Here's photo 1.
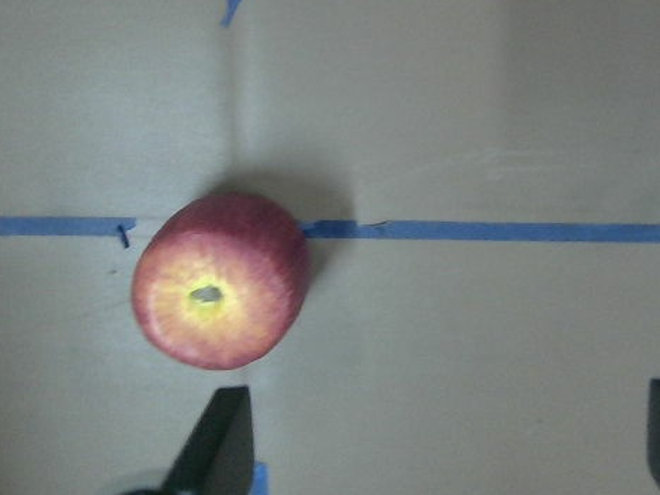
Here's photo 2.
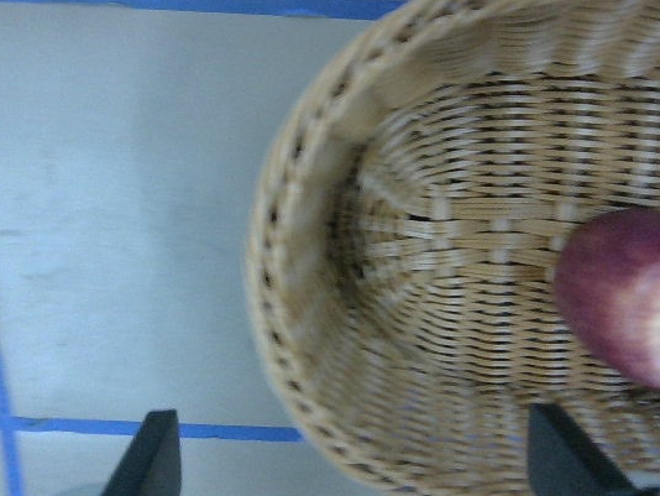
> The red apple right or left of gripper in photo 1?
Left
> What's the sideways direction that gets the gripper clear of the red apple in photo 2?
Left
